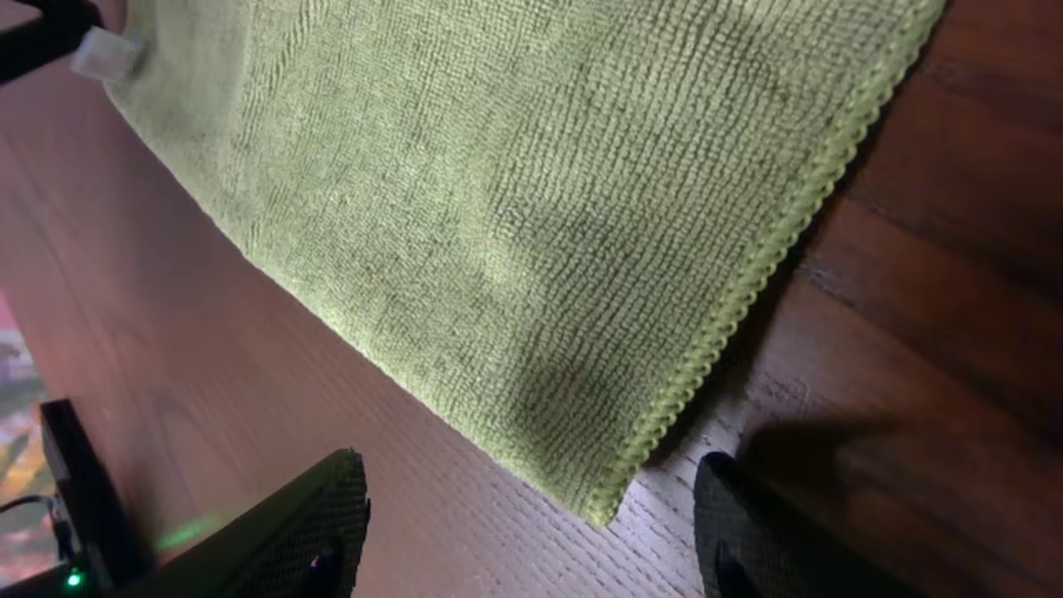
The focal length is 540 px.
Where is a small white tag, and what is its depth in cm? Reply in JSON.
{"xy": [108, 52], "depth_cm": 23.4}
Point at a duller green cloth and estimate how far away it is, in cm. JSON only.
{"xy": [522, 176], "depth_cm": 10.9}
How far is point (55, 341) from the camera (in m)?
0.50
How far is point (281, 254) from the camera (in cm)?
16.7
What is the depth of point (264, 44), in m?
0.17
